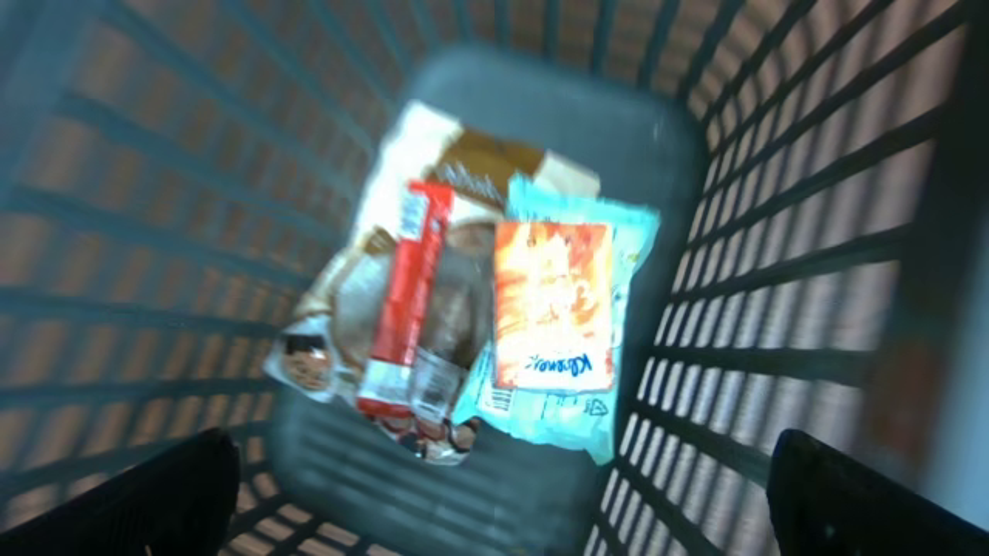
<question>From the red wrapper seen at (382, 394), in which camera directions and by how much does the orange packet seen at (550, 255) lie? Left/right, up/down, forward/back please. In cm, please. Count left and down and forward as positive. Return JSON.</question>
<answer>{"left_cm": -9.6, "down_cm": -8.4, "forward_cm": -9.3}</answer>
<question>With an aperture of 10 cm, is the gripper too narrow for the orange packet? Return JSON.</question>
<answer>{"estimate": false}</answer>
